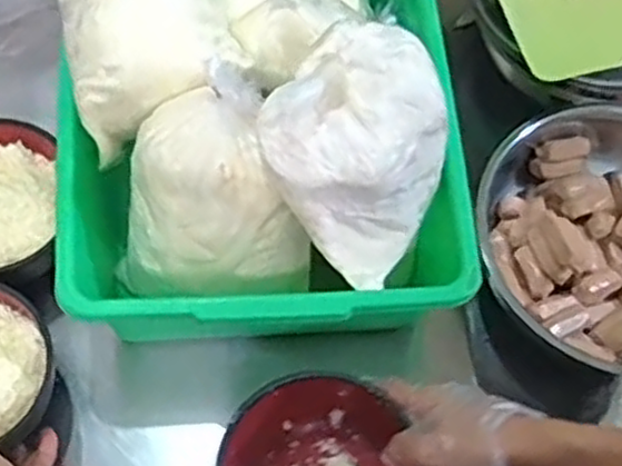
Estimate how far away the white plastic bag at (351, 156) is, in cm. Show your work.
Opposite edges: (358, 20), (358, 291)
Real size ≈ 19.2 cm
Size in the image = 291 - 20 = 271 px
Focal length ≈ 800 px
Distance from the camera = focal length × real size / size in the image = 800 × 19.2 / 271 = 56.7 cm
